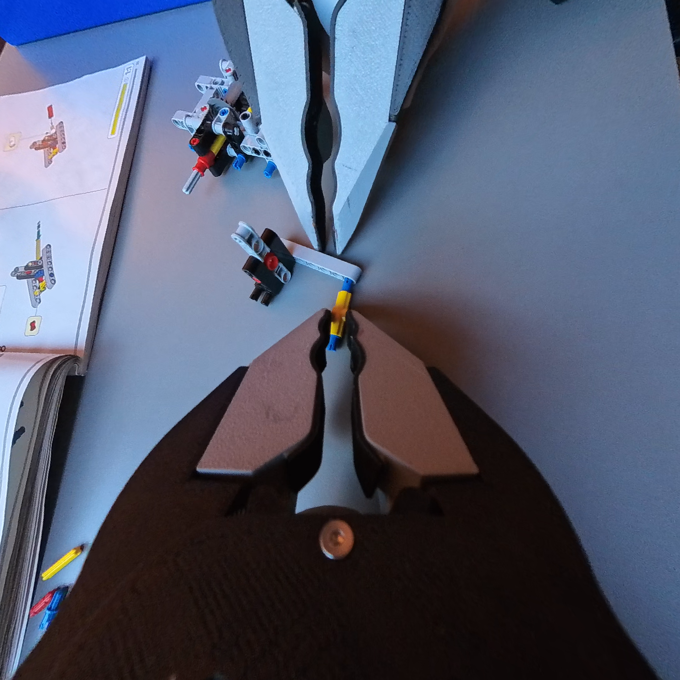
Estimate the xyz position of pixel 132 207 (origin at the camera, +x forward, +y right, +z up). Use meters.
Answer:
(0.213, -0.154, 0.099)

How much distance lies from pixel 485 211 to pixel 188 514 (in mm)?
177

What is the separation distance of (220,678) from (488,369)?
0.436ft

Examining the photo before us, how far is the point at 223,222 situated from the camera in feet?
0.62

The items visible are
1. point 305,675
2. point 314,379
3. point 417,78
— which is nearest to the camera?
point 305,675

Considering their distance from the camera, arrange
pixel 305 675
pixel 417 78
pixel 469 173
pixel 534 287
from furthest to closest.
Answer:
pixel 469 173 → pixel 534 287 → pixel 417 78 → pixel 305 675

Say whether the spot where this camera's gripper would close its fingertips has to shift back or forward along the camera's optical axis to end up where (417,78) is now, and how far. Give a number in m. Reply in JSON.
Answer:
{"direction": "back", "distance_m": 0.039}

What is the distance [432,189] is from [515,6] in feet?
0.44

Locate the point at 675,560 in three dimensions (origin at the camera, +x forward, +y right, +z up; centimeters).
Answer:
(10.5, 12.3, -8.1)

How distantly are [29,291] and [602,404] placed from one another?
1.165 ft

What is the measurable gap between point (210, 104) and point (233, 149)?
30 mm

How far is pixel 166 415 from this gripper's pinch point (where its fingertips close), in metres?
0.12

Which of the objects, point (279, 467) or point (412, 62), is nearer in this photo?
point (279, 467)

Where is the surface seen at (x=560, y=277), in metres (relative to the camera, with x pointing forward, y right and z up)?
(0.136, 0.105, 0.030)

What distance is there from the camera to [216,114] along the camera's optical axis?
7.38 inches

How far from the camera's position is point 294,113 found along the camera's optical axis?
126 mm

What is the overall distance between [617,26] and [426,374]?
0.768 feet

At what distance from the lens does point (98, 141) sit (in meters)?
0.23

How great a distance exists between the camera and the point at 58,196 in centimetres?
22.7

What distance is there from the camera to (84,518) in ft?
0.53

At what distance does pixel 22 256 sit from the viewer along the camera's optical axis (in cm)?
21.8

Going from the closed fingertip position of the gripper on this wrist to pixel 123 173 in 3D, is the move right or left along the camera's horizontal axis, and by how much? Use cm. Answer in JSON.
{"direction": "left", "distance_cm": 16.6}

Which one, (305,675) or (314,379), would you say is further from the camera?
(314,379)

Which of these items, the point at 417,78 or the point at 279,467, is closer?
the point at 279,467

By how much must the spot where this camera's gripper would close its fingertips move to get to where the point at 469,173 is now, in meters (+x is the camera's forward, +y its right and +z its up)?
(0.007, 0.073, 0.078)

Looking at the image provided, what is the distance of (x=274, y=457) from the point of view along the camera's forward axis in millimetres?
67

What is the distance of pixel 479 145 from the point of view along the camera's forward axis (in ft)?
0.53
